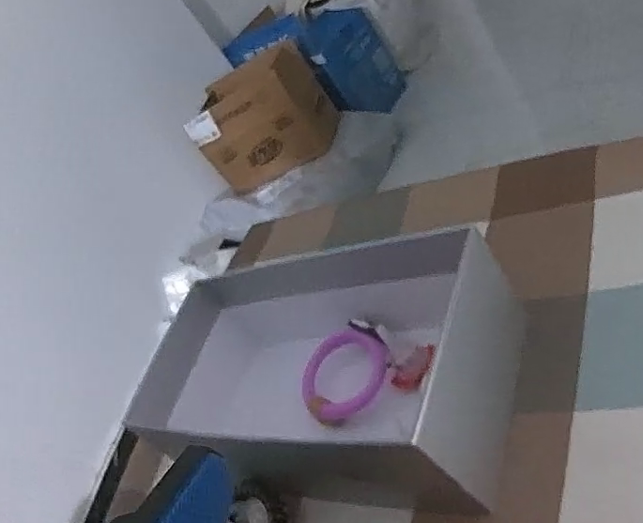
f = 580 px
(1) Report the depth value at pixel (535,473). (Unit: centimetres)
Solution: 19.5 centimetres
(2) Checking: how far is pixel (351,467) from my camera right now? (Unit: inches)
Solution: 7.8 inches
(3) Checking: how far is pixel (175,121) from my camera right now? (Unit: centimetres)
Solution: 127.8 centimetres
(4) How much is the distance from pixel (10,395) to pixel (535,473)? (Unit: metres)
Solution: 1.011 metres
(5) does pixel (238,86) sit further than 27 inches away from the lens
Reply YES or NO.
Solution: YES
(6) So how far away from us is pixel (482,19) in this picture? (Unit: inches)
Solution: 63.0 inches
